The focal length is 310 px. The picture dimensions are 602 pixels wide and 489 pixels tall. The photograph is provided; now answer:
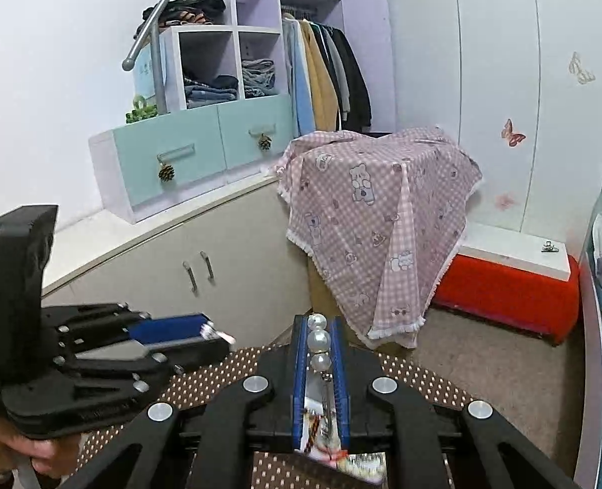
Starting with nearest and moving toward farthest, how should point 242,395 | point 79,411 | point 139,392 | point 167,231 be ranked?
1. point 242,395
2. point 79,411
3. point 139,392
4. point 167,231

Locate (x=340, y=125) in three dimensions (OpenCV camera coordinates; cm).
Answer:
(17.1, -53.0, 130.1)

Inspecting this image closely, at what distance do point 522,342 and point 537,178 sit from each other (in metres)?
0.785

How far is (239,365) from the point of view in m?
0.421

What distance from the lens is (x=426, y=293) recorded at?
113.4cm

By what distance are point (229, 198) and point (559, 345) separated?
1.594m

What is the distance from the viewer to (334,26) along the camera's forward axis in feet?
4.387

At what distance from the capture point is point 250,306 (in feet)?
3.751

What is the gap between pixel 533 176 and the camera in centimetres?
114.1

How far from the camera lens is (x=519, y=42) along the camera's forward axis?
89.8 centimetres

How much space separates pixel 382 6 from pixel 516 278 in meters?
1.432

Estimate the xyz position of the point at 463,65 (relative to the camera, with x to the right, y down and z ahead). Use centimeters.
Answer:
(75.0, -84.9, 113.5)

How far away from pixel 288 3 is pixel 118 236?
4.362 ft

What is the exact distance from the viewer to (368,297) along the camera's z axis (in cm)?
108.9

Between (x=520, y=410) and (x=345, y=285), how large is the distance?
2.910 ft

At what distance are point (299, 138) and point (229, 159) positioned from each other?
28.6 centimetres

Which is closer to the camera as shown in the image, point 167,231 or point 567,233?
point 167,231

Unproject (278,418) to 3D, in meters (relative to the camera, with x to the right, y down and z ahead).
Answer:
(-0.006, 0.040, 0.064)

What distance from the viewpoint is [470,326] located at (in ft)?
4.240

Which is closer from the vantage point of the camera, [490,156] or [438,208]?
[438,208]

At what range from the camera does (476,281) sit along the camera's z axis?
1.208 m

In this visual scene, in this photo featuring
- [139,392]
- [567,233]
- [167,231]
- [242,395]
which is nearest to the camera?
[242,395]

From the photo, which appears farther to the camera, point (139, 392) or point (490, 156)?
point (490, 156)
